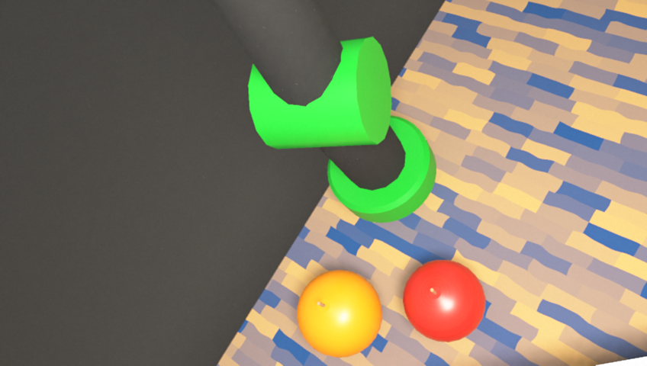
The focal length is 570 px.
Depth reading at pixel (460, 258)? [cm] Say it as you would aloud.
forty-eight centimetres
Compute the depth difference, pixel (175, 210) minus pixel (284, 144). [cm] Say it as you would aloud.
one hundred nine centimetres
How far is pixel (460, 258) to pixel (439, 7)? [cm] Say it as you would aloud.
one hundred six centimetres
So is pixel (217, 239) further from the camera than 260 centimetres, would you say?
no
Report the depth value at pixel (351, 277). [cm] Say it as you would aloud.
forty-six centimetres
